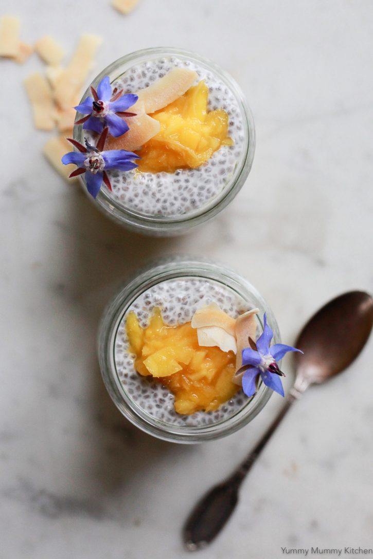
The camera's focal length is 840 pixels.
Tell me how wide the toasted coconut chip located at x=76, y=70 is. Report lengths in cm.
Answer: 1.0
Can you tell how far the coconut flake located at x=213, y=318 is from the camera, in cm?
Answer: 32.2
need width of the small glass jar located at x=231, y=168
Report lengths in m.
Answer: 0.074
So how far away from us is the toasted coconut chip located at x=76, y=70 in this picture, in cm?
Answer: 37.8
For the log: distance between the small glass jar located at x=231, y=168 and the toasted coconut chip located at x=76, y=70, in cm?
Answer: 9.3
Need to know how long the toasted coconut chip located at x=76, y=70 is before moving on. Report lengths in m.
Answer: 0.036
